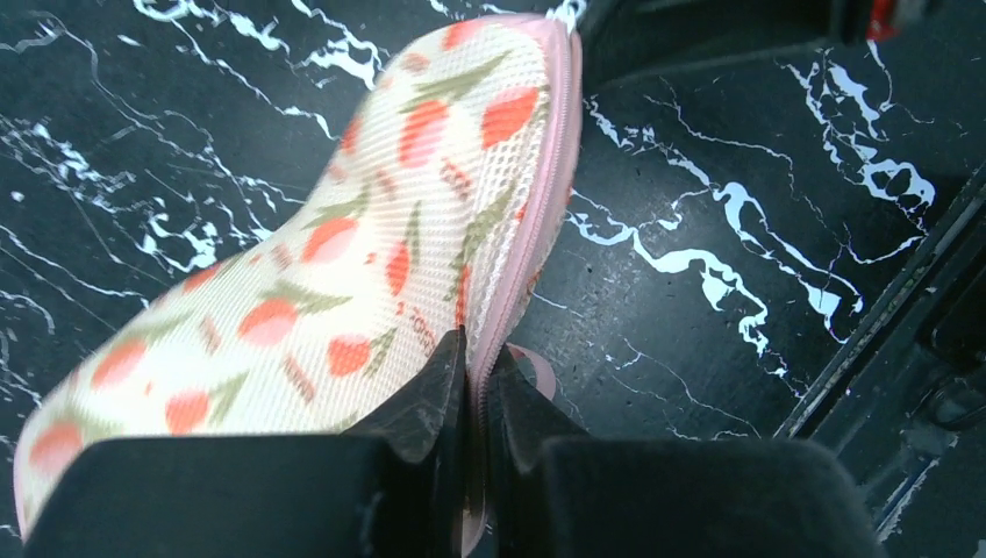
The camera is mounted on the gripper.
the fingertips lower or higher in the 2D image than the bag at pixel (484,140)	lower
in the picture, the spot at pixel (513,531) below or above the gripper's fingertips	below
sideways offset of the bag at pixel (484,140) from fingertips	right 0.2 centimeters
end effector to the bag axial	4.1 centimeters
